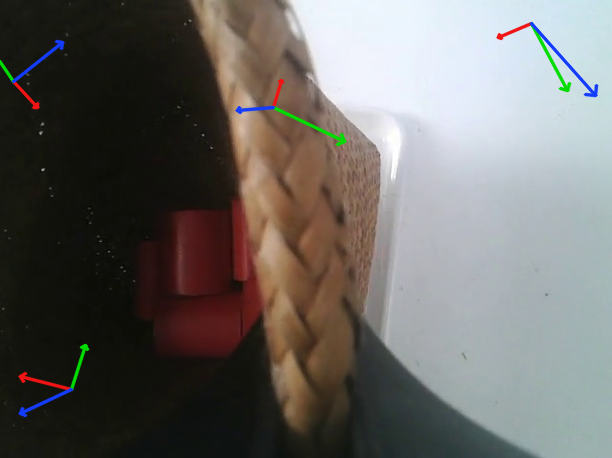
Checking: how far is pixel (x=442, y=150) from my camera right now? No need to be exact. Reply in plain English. Measured from the camera, pixel (x=442, y=150) is 38 cm away.
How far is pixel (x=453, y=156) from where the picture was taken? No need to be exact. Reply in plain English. The distance from the camera to pixel (x=453, y=156) is 38 cm.
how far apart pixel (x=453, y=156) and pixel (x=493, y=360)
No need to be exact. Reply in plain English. A string stretched from pixel (x=453, y=156) to pixel (x=493, y=360) would measure 16 cm.
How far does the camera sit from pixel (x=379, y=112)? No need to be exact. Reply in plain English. Seen from the camera, pixel (x=379, y=112) lies at a depth of 38 cm.
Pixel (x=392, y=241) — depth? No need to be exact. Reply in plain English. The estimated depth of pixel (x=392, y=241) from the camera is 37 cm.
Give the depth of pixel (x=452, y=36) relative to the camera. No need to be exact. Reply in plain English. The distance between the lens and pixel (x=452, y=36) is 40 cm.
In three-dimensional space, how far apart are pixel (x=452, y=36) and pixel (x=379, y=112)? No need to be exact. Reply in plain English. Measured in 3D, the distance from pixel (x=452, y=36) to pixel (x=379, y=112) is 9 cm.
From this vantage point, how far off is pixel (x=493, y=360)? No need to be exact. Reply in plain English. Looking through the camera, pixel (x=493, y=360) is about 35 cm away.
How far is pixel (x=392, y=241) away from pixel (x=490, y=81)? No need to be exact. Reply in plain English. The segment joining pixel (x=392, y=241) and pixel (x=490, y=81) has a length of 16 cm.
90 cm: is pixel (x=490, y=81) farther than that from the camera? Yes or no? no
